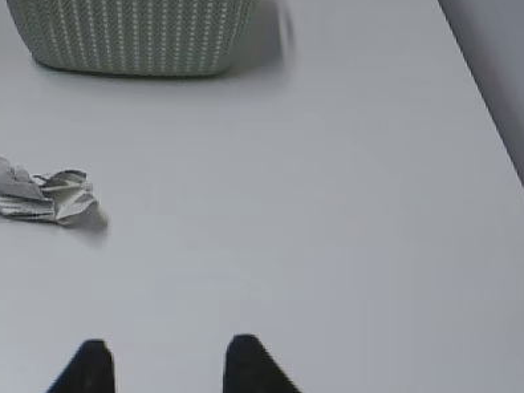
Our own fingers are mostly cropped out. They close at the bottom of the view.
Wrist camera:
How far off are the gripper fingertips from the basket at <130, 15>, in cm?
38.2 cm.
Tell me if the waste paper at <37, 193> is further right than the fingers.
No.
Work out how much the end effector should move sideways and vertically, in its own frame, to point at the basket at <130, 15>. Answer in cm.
Left 2.2 cm / up 3.7 cm.
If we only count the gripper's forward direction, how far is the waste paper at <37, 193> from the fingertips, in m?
0.285 m.
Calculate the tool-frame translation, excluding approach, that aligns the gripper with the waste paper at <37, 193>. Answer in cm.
Left 7.8 cm / down 5.9 cm.
